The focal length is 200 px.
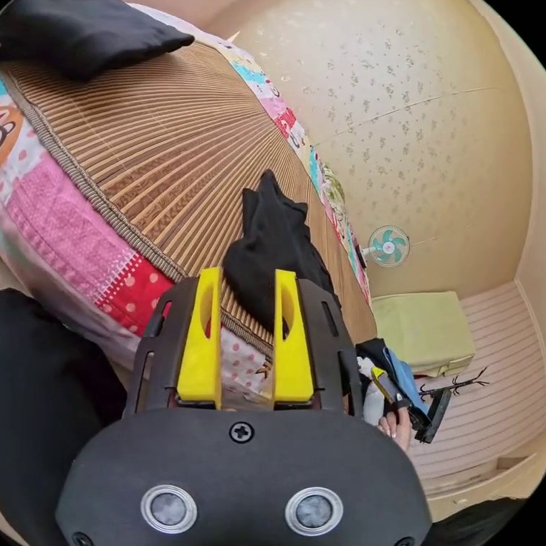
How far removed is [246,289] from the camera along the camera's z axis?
0.235 meters

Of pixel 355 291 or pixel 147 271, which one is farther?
pixel 355 291

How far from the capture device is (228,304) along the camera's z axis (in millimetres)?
219

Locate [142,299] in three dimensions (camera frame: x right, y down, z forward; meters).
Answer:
(-0.109, 0.022, 0.146)

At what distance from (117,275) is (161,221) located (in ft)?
0.224

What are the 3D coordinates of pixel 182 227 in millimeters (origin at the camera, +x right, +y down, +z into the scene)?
(-93, -48, 193)

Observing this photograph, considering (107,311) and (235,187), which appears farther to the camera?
(235,187)

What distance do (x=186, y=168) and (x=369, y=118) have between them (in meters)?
1.651

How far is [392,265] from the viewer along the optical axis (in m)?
1.677

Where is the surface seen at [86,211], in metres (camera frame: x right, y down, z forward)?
(-0.145, -0.050, 0.111)

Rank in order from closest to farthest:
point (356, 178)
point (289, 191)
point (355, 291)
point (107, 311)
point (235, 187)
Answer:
point (107, 311) → point (235, 187) → point (289, 191) → point (355, 291) → point (356, 178)

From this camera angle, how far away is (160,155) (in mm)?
187

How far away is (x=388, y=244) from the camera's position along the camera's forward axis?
1.636m

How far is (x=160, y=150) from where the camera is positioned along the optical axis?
18.8 centimetres

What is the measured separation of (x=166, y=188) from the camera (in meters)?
0.187

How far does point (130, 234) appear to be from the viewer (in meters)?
0.140

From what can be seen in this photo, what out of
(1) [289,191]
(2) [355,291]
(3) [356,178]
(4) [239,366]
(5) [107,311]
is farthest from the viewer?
(3) [356,178]

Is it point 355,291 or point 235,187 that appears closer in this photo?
point 235,187

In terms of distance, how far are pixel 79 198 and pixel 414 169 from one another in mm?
2015

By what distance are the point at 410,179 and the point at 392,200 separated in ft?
0.833

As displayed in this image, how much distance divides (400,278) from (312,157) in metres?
1.780

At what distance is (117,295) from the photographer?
133 millimetres

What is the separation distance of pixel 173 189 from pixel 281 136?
750 millimetres
